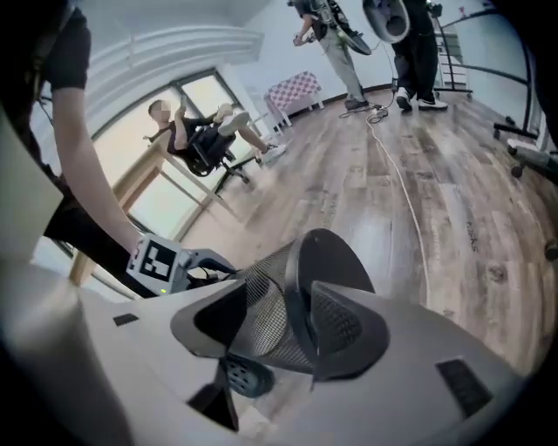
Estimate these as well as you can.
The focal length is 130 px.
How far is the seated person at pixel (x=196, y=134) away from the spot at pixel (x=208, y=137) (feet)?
About 0.4 feet apart.

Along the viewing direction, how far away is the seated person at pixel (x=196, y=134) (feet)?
That's 3.2 feet.

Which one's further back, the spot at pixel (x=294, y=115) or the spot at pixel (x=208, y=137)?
I'd go with the spot at pixel (x=294, y=115).

